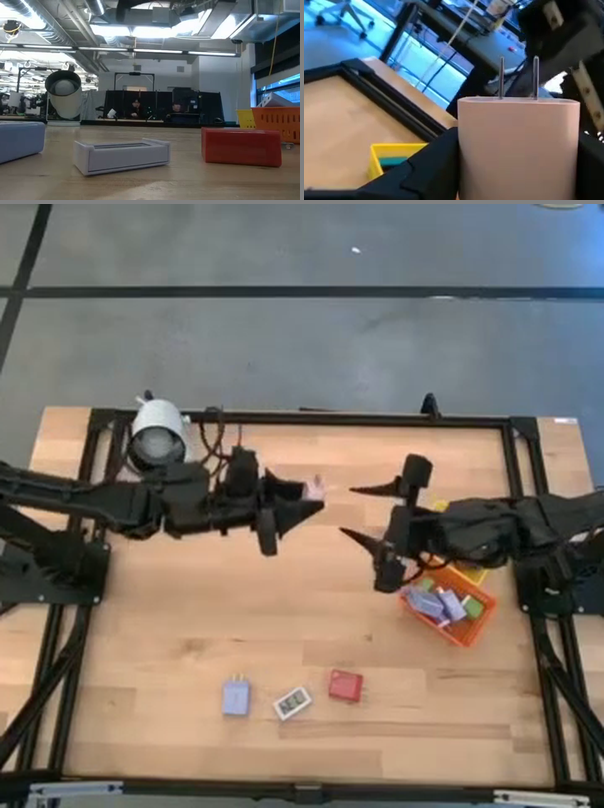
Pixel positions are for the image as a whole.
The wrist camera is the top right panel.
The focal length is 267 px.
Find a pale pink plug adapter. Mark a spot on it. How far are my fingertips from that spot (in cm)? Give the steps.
Where the fingertips would meet: pixel (512, 139), depth ≈ 11.0 cm
Pale pink plug adapter: pixel (518, 158), depth ≈ 8.8 cm
Ahead = object depth - fingertip depth = 8.8 - 11.0 = -2.2 cm
Right of the fingertips ≈ 0.0 cm
Down from the fingertips ≈ 0.2 cm
Total distance = √(ahead² + right² + down²) = √((-2.2)² + 0.0² + 0.2²) = 2.2 cm
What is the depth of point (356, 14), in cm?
274.9
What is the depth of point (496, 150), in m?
0.09
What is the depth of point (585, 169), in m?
0.09
